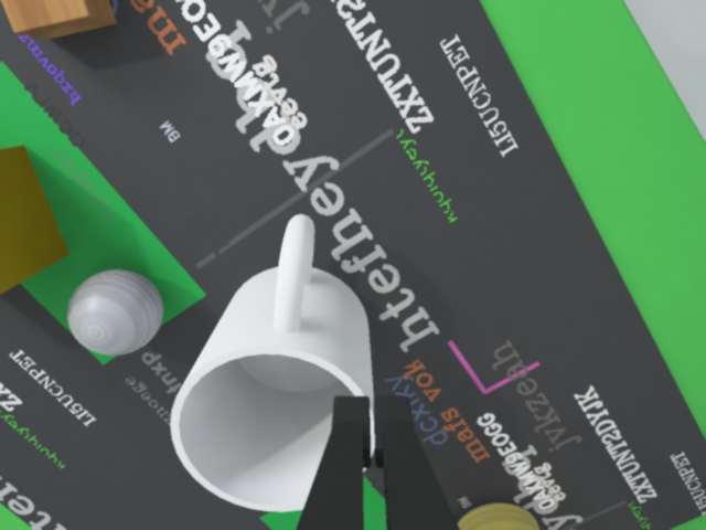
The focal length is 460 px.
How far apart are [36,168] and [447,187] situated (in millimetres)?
190

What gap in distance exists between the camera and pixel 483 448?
0.887 feet

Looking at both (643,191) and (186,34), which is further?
(643,191)

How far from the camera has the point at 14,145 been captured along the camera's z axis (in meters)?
0.208

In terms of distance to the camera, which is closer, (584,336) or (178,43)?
(178,43)

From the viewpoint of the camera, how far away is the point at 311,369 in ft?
0.807

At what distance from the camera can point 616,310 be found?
0.783ft

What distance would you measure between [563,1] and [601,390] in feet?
0.646

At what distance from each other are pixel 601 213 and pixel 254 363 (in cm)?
19.0

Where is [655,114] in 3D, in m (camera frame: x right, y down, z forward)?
(0.136, -0.067, 0.206)

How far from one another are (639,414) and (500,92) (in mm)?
198

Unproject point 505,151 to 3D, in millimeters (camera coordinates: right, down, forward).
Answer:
(70, -52, 210)

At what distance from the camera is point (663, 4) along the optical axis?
0.904 meters

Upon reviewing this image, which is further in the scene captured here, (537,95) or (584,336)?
(584,336)

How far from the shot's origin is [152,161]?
0.211 metres

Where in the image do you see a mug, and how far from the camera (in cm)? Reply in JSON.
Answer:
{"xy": [274, 400], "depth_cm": 24.1}

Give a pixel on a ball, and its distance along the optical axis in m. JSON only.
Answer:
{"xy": [115, 311], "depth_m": 0.198}

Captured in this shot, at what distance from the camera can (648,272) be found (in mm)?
233

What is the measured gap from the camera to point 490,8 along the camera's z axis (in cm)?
19.1
